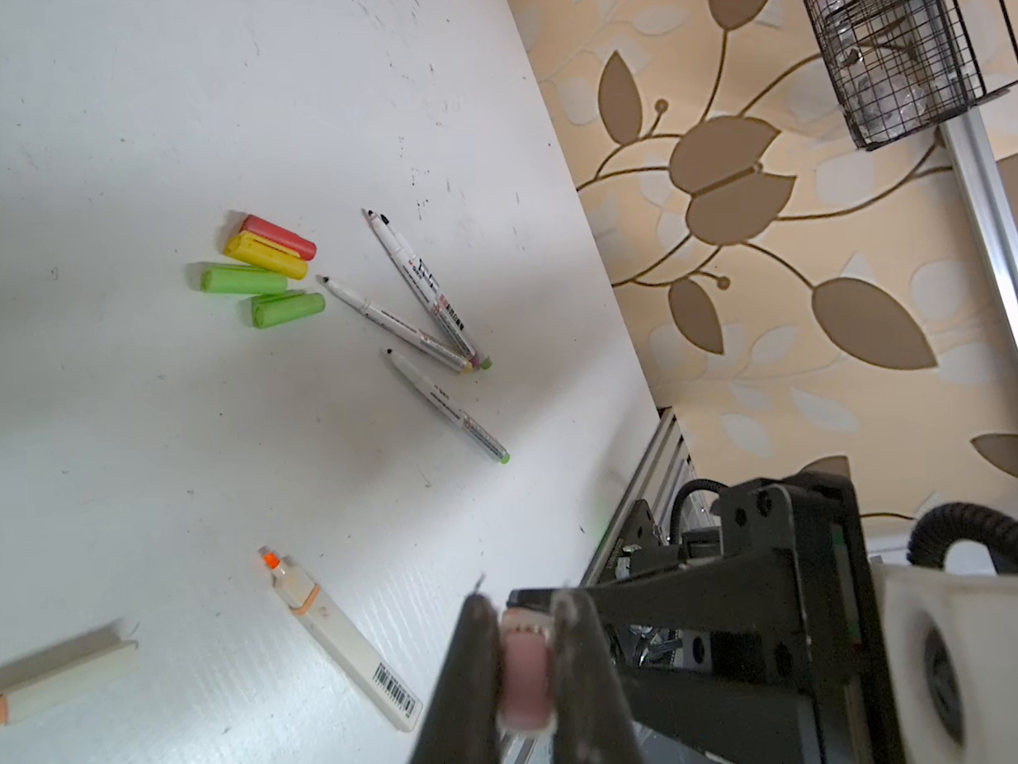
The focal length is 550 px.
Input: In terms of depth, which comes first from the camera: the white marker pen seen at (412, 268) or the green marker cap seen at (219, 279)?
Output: the green marker cap
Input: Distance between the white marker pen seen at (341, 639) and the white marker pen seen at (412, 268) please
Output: about 215 millimeters
